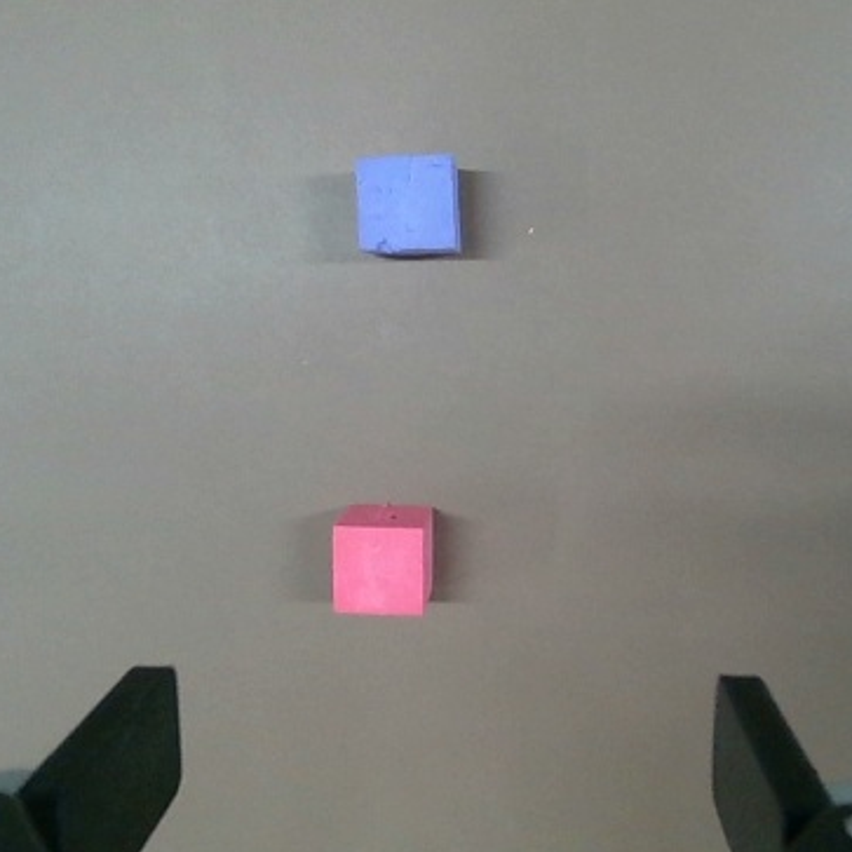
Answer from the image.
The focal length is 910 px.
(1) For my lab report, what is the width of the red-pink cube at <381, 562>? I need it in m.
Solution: 0.066 m.
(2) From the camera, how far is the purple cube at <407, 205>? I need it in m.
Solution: 0.572 m.
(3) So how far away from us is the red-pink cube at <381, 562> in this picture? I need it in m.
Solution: 0.594 m.
